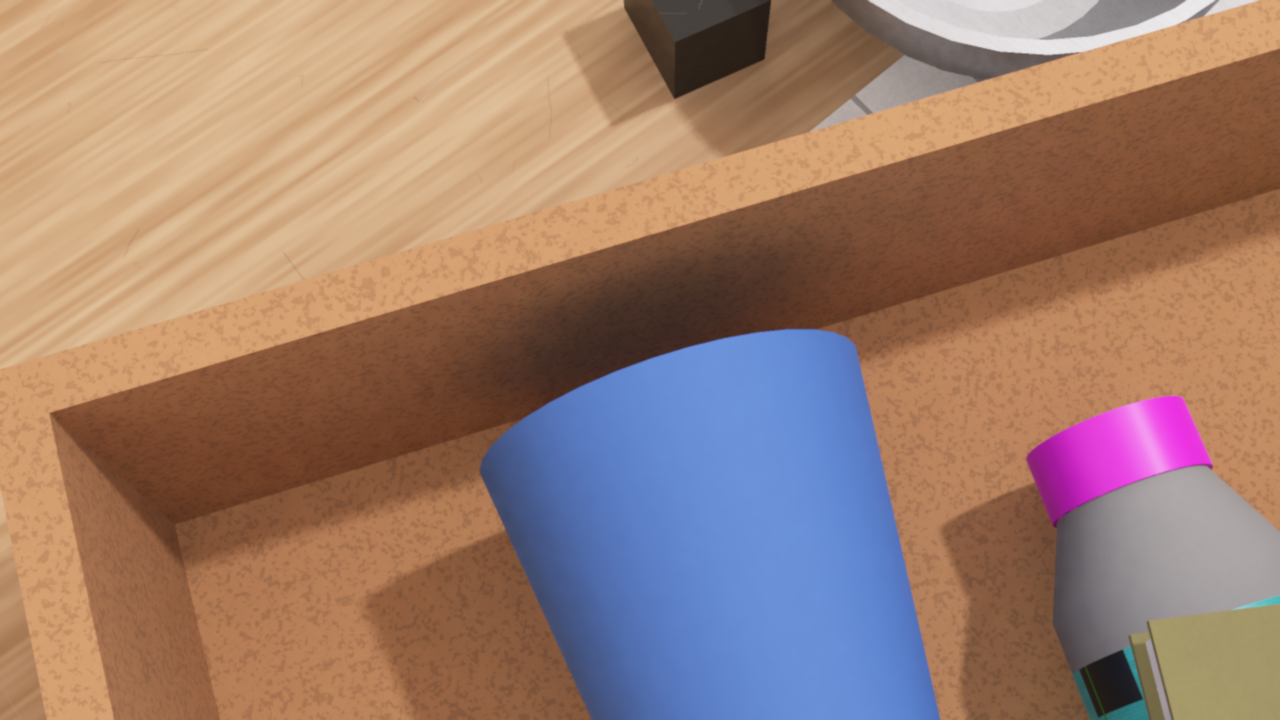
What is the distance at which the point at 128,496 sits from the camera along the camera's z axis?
0.30 meters

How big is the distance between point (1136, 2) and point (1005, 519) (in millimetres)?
114

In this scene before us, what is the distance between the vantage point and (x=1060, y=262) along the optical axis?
0.35 m

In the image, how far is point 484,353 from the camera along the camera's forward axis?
11.78 inches

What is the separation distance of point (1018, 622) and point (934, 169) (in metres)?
0.09

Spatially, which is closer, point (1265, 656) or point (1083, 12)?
point (1265, 656)

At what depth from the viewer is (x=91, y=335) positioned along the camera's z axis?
35.1cm

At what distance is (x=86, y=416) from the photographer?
0.27 meters

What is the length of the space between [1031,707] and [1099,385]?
0.214 ft

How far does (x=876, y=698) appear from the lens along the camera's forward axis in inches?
10.37

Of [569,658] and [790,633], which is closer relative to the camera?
[790,633]

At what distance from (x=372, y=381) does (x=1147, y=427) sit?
0.13 meters

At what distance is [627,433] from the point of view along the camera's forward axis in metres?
0.27

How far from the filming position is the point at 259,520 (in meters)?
0.33

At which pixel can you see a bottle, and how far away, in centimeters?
(1143, 541), 29.0 centimeters

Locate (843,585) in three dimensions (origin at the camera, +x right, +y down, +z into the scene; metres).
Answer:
(0.032, 0.035, 0.267)

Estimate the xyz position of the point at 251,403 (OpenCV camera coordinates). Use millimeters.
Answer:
(-65, 7, 287)

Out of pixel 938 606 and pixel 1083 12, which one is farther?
pixel 1083 12
